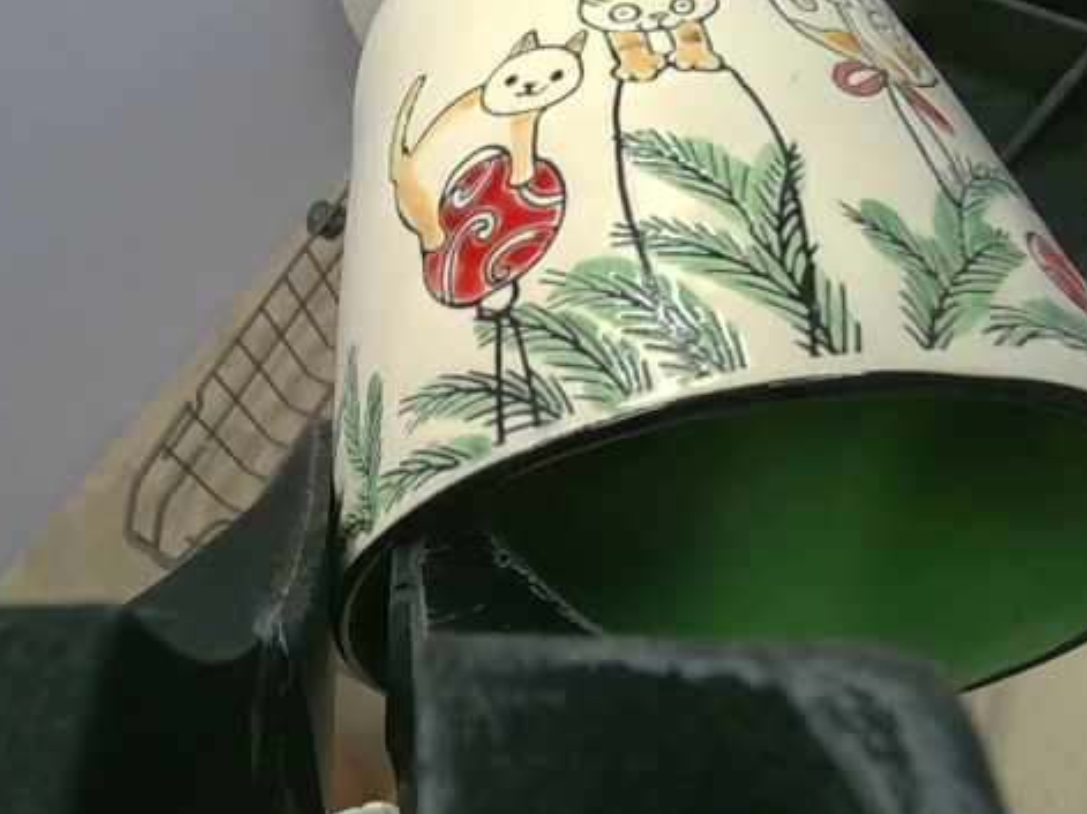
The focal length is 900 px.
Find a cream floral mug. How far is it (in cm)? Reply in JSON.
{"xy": [707, 303], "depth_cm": 8.3}
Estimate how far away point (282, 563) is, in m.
0.09
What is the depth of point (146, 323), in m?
0.72
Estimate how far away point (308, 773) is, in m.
0.07
